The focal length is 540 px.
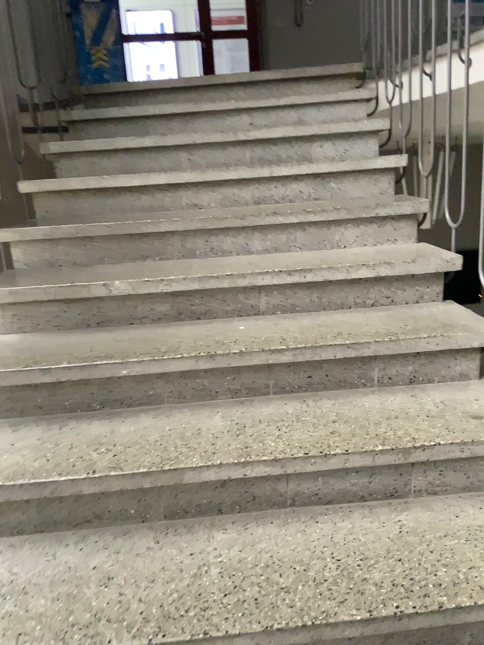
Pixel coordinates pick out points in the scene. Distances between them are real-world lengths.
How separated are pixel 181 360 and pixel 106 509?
1.40ft

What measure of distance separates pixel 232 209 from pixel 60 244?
2.23ft

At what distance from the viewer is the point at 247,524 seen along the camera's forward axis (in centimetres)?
126

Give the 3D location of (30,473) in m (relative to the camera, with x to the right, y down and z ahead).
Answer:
(-0.49, 0.37, 1.25)

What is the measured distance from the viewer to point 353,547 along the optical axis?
3.82 feet

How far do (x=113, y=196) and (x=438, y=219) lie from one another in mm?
1318

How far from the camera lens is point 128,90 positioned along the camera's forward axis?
297cm

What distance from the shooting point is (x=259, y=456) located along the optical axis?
1.26 metres

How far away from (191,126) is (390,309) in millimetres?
1554

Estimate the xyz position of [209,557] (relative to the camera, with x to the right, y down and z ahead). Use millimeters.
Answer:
(-69, 524, 1162)

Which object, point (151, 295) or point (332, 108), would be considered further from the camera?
point (332, 108)

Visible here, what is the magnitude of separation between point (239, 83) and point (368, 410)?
6.80 ft

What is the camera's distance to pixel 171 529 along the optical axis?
4.13ft

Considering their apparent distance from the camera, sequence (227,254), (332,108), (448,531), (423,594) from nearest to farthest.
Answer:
(423,594)
(448,531)
(227,254)
(332,108)

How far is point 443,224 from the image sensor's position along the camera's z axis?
1.90m

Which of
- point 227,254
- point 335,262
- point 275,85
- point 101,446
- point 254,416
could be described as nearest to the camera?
point 101,446

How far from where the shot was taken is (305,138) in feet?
8.23

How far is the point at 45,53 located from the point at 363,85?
5.37ft

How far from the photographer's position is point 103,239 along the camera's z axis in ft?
6.88

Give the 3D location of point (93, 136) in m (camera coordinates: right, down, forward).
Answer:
(-0.74, -0.89, 2.67)

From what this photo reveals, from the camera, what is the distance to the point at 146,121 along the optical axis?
2801 millimetres

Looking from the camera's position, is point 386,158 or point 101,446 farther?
point 386,158

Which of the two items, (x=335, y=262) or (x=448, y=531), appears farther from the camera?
(x=335, y=262)
